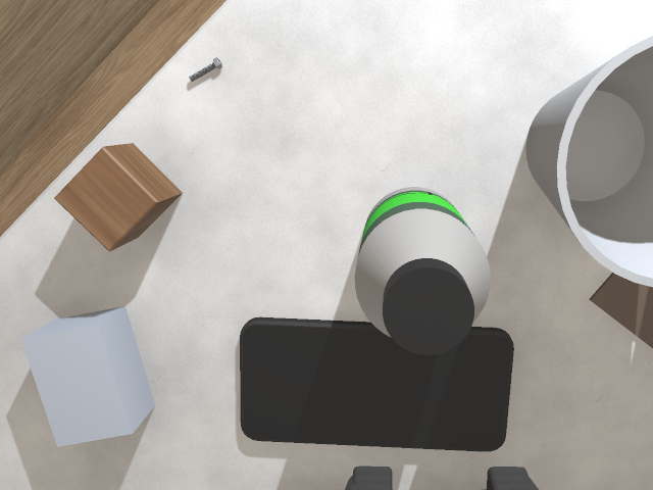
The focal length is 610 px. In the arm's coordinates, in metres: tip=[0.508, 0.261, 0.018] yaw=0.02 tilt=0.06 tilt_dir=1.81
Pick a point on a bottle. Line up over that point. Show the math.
Bottle: pixel (420, 272)
Spot straight below the gripper: (416, 314)
Gap right in the image ~ 0.001 m
Gap up in the image ~ 0.014 m
Image right, in the arm's axes = (cos(yaw), sin(yaw)) = (cos(0.02), sin(0.02)) = (1.000, 0.020)
Image up, in the arm's axes = (-sin(yaw), cos(yaw)) = (-0.020, 1.000)
Move = gap right * image right + gap up * image up = 0.001 * (1.000, 0.020) + 0.014 * (-0.020, 1.000) = (0.001, 0.014) m
Goal = tip + move = (0.508, 0.261) + (0.001, 0.014) = (0.509, 0.275) m
Length of the move = sqrt(0.001**2 + 0.014**2) = 0.014 m
Lined up already (within 0.02 m)? 0.014 < 0.02, so yes
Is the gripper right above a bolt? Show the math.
Bolt: pixel (206, 69)
Spot straight below the gripper: (416, 314)
Gap right in the image ~ -0.099 m
Gap up in the image ~ 0.085 m
Image right, in the arm's axes = (cos(yaw), sin(yaw)) = (cos(0.02), sin(0.02)) = (1.000, 0.020)
Image up, in the arm's axes = (-sin(yaw), cos(yaw)) = (-0.020, 1.000)
Move = gap right * image right + gap up * image up = -0.099 * (1.000, 0.020) + 0.085 * (-0.020, 1.000) = (-0.101, 0.083) m
Goal = tip + move = (0.508, 0.261) + (-0.101, 0.083) = (0.407, 0.344) m
Length of the move = sqrt((-0.101)**2 + 0.083**2) = 0.131 m
Lined up (within 0.02 m)? 0.131 >= 0.02, so no
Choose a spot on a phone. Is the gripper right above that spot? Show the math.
Phone: pixel (371, 387)
Spot straight below the gripper: (416, 314)
Gap right in the image ~ -0.018 m
Gap up in the image ~ -0.081 m
Image right, in the arm's axes = (cos(yaw), sin(yaw)) = (cos(0.02), sin(0.02)) = (1.000, 0.020)
Image up, in the arm's axes = (-sin(yaw), cos(yaw)) = (-0.020, 1.000)
Move = gap right * image right + gap up * image up = -0.018 * (1.000, 0.020) + (-0.081) * (-0.020, 1.000) = (-0.016, -0.081) m
Goal = tip + move = (0.508, 0.261) + (-0.016, -0.081) = (0.492, 0.180) m
Length of the move = sqrt((-0.016)**2 + (-0.081)**2) = 0.083 m
Lined up (within 0.02 m)? 0.083 >= 0.02, so no
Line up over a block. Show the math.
Block: pixel (117, 195)
Spot straight below the gripper: (416, 314)
Gap right in the image ~ -0.134 m
Gap up in the image ~ 0.027 m
Image right, in the arm's axes = (cos(yaw), sin(yaw)) = (cos(0.02), sin(0.02)) = (1.000, 0.020)
Image up, in the arm's axes = (-sin(yaw), cos(yaw)) = (-0.020, 1.000)
Move = gap right * image right + gap up * image up = -0.134 * (1.000, 0.020) + 0.027 * (-0.020, 1.000) = (-0.135, 0.024) m
Goal = tip + move = (0.508, 0.261) + (-0.135, 0.024) = (0.373, 0.285) m
Length of the move = sqrt((-0.135)**2 + 0.024**2) = 0.137 m
Lined up already (within 0.02 m)? 0.137 >= 0.02, so no
